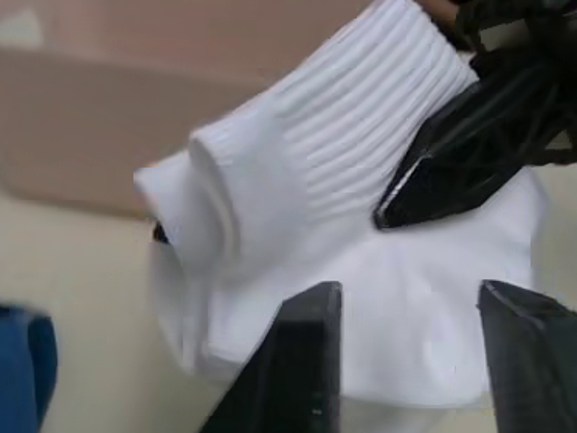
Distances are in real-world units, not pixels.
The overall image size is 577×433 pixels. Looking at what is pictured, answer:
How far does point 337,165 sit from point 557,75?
0.240 ft

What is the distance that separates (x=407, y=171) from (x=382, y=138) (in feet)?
0.034

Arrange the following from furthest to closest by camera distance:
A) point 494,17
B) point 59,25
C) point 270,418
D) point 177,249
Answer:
point 59,25 → point 494,17 → point 177,249 → point 270,418

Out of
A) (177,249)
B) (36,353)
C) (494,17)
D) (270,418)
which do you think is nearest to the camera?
(270,418)

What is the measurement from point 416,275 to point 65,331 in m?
0.195

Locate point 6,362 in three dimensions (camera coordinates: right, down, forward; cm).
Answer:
(-10.4, 5.4, 23.6)

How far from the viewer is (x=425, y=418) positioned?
13.6 centimetres

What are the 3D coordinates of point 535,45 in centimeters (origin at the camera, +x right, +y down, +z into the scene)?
(7.1, -4.9, 17.1)

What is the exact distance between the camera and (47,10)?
424 mm

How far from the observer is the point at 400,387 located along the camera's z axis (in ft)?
0.437

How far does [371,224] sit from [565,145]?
0.072m

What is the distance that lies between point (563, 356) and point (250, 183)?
0.078 metres

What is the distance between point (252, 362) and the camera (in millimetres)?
75

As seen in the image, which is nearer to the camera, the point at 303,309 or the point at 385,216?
the point at 303,309

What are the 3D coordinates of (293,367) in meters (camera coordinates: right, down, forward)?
(0.001, 0.018, 0.071)

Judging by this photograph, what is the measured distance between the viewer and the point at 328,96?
0.144m

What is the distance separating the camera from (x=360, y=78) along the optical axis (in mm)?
149

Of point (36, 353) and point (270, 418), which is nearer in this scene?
point (270, 418)

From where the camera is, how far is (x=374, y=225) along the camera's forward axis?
15.8cm

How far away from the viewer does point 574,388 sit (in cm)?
6.2

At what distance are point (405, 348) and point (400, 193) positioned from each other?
0.041 meters

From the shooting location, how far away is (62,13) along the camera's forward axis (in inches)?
17.18

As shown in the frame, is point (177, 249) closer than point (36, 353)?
Yes
